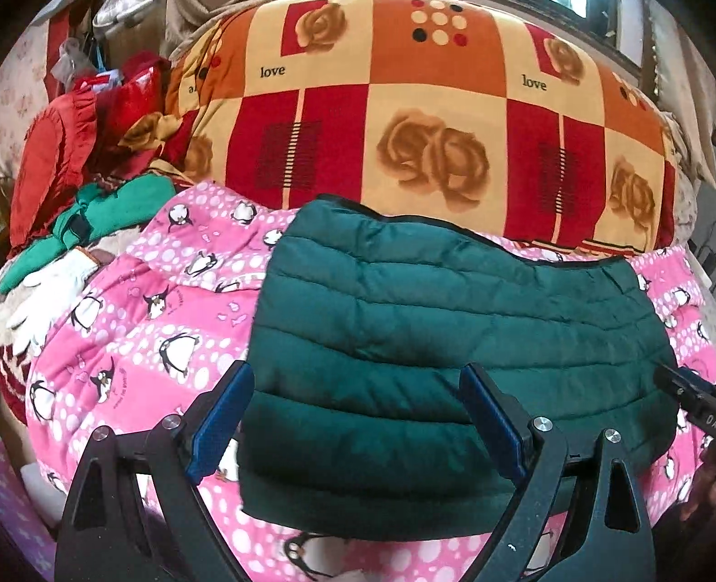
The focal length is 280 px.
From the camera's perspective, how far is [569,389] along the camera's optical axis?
5.81 inches

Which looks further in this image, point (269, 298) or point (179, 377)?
point (179, 377)

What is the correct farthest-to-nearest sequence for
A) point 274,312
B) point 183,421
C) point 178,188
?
point 178,188, point 274,312, point 183,421

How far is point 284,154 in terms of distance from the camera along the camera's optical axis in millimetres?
466

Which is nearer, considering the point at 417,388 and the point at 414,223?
the point at 417,388

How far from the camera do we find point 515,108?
38.5 cm

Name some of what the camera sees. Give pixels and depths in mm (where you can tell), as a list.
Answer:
- white glove (46, 292)
- bulky rolled quilt (405, 110): 420 mm
- pink penguin-print blanket (146, 287): 308 mm
- dark green quilted jacket (451, 315): 187 mm

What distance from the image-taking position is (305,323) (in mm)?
179

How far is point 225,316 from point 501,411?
0.293m

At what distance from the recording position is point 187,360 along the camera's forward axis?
24.2cm

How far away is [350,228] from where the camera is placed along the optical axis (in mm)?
231

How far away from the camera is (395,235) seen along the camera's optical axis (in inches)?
9.09

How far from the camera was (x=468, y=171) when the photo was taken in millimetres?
437

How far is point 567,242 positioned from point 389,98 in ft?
1.441

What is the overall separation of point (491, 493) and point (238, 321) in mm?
283

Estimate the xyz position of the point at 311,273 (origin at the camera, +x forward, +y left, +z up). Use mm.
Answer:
(204, 34, 13)

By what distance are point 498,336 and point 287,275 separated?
0.516ft

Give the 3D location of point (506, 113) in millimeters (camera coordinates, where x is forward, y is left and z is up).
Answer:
(392, -277, 332)
